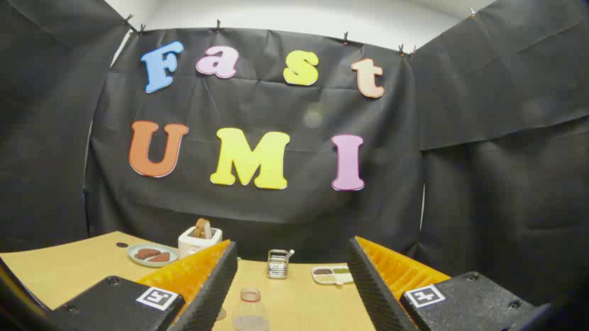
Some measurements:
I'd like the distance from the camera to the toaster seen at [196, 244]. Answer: 25.1 in
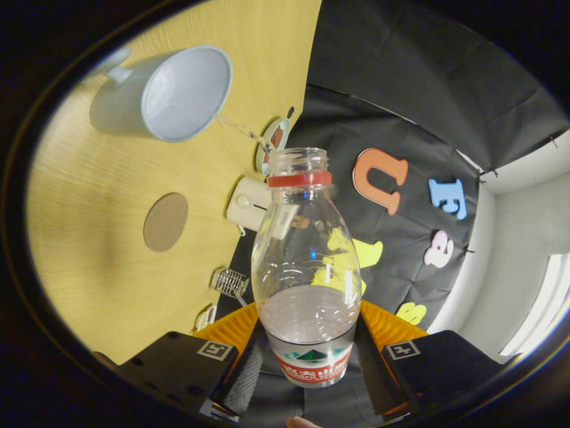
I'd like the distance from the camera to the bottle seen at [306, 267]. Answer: 3.4 in
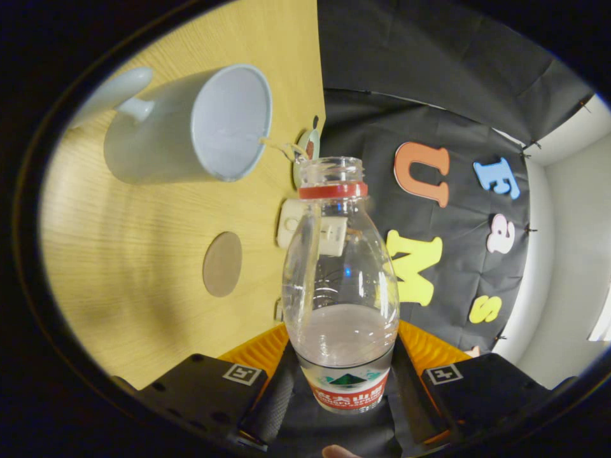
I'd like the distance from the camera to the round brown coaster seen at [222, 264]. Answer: 11.1 in
